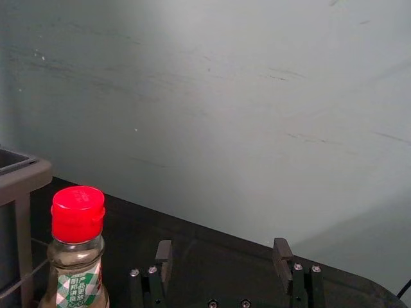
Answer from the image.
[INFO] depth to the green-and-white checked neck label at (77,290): 0.162 meters
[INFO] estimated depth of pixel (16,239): 0.170 meters
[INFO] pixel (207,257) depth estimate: 0.359 meters
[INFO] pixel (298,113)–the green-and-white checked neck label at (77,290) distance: 0.588 meters
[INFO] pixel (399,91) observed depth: 0.559 meters
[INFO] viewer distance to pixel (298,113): 0.622 meters
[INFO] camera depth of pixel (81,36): 0.693 meters
